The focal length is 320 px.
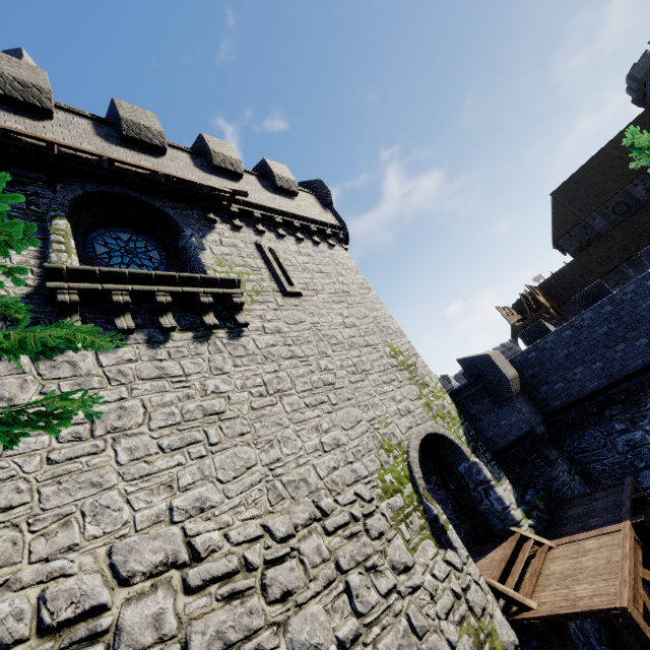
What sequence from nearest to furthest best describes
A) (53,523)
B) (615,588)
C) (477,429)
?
(53,523), (615,588), (477,429)

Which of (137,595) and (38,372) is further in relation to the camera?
(38,372)

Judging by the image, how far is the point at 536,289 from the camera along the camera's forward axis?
103ft

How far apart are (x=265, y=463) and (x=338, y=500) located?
1.80m

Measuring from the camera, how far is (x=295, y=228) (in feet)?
45.3

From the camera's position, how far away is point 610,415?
40.8 feet

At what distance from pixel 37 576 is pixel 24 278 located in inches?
202

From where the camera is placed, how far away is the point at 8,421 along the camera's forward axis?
2115 mm

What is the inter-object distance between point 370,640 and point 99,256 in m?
10.1

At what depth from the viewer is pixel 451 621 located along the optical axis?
248 inches

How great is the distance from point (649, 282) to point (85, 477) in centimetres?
1652

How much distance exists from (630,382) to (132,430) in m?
15.6

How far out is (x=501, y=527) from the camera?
10055 mm

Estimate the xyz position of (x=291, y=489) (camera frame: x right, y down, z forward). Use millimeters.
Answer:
(-676, 3357, 6652)

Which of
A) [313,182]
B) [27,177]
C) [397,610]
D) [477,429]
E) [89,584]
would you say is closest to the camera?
[89,584]

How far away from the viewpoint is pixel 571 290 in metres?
32.8

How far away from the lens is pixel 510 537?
9523mm

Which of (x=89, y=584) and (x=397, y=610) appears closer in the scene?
(x=89, y=584)

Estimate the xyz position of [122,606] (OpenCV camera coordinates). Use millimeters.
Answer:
(-2441, 3396, 3916)

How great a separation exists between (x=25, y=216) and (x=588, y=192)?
1805 inches

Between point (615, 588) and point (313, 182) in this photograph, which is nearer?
point (615, 588)

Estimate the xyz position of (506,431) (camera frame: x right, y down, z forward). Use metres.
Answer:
(6.87, 4.02, 12.31)

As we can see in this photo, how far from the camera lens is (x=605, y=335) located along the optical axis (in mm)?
12055
